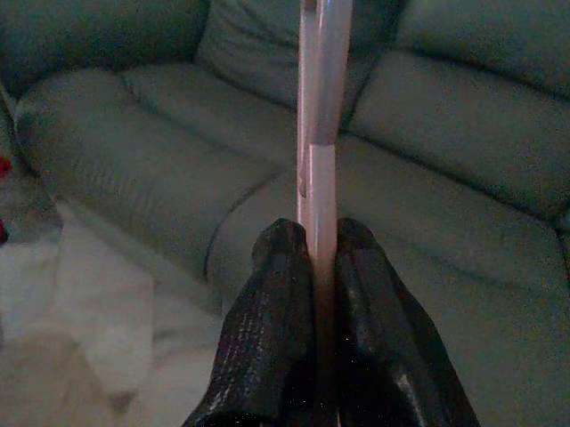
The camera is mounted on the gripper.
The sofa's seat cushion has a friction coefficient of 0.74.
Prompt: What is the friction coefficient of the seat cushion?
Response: The seat cushion's friction coefficient is 0.74.

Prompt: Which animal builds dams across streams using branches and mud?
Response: Beavers build dams across streams with branches and mud.

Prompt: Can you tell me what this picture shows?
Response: A black gripper holds up a slim pale pink object in front of a cushioned sofa in a dimly lit room.

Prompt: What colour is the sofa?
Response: Dark greyish green

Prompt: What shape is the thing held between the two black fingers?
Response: It is long, thin and straight, like a narrow bar.

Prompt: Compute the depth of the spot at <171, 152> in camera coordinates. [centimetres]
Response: 66.6 cm.

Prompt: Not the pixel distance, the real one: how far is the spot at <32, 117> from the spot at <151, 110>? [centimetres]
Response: 23.0 cm.

